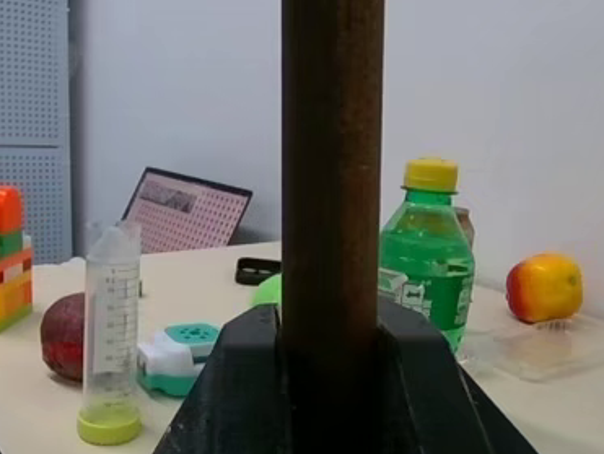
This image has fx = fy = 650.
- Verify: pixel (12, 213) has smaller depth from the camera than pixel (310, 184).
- No
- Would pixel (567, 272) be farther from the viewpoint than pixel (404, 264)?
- Yes
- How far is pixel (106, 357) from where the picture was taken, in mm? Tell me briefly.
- About 333 millimetres from the camera.
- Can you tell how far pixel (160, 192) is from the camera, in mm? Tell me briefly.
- Around 1162 millimetres.
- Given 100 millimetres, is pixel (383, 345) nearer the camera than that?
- Yes
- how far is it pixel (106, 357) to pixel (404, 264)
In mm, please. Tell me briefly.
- That's roughly 171 millimetres.
